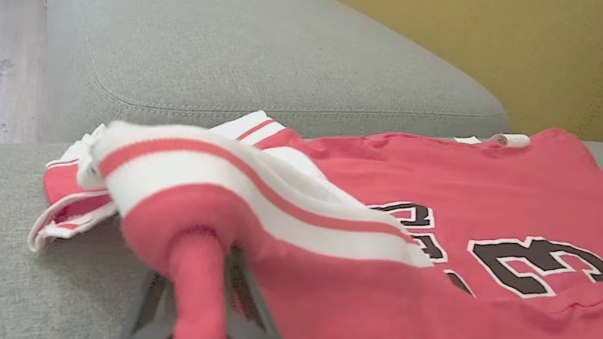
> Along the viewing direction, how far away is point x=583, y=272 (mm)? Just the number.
264
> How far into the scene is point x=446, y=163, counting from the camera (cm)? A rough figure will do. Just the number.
37
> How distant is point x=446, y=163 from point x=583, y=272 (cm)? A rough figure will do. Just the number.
12
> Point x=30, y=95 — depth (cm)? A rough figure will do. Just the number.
114
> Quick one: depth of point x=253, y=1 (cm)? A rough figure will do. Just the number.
77
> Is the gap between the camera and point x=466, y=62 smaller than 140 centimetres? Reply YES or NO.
YES.
